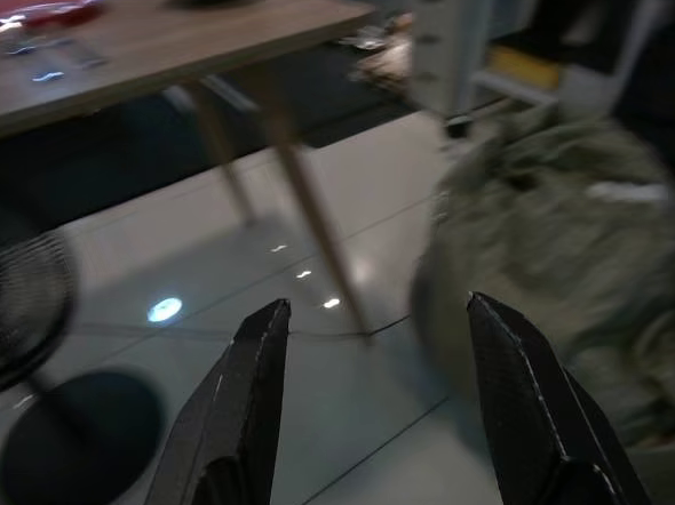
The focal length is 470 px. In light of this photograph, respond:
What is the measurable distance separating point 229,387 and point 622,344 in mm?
649

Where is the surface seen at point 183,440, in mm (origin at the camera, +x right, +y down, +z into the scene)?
(-23, 29, 72)

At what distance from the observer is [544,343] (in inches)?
3.42

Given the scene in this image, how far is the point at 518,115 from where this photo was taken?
2.546 ft

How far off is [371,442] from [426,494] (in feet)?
0.447

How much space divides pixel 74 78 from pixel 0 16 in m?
0.319

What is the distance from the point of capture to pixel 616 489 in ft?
0.208

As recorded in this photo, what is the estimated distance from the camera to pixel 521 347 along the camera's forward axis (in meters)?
0.085

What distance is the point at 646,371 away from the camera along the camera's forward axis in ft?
1.918

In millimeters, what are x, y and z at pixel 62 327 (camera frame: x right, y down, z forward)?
(-431, 118, 742)

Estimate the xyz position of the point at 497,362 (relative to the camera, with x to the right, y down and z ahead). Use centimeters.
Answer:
(3.2, 2.2, 9.4)

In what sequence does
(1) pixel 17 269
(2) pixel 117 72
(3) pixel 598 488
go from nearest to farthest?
(3) pixel 598 488
(2) pixel 117 72
(1) pixel 17 269

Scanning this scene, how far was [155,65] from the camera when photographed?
485mm

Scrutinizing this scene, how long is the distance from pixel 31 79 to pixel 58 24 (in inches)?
8.95

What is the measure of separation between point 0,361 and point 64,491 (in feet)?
1.102

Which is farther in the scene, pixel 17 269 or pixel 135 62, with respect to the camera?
pixel 17 269

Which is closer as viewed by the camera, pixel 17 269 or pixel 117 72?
pixel 117 72

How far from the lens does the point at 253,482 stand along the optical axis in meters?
0.073

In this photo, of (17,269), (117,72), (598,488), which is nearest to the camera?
(598,488)

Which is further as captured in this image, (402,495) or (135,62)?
(402,495)

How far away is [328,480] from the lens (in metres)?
0.867

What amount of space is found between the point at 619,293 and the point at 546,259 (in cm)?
9.6

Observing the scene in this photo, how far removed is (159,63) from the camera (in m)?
0.490
